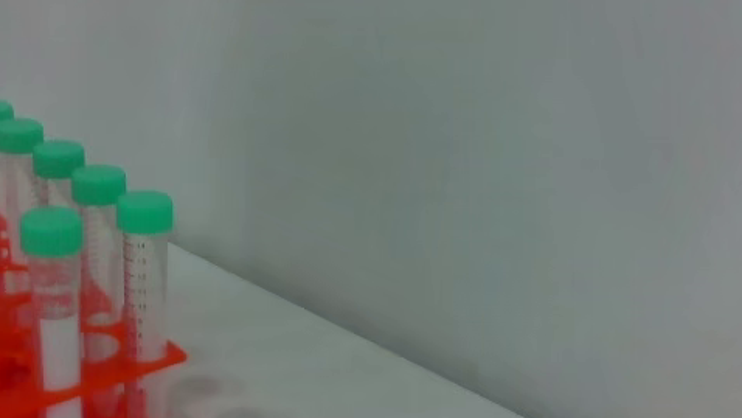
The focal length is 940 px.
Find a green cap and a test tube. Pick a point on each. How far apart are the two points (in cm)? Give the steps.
Green cap: at (145, 213), depth ~ 35.5 cm
Test tube: at (48, 229), depth ~ 33.2 cm
Difference across the image ~ 2.9 cm
Depth difference = 35.5 - 33.2 = 2.3 cm
Total distance = sqrt(difference across the image**2 + depth difference**2) = sqrt(2.9**2 + 2.3**2) = 3.7 cm
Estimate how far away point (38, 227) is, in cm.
33.2
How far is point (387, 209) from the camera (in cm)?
50.1
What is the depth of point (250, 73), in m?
0.539
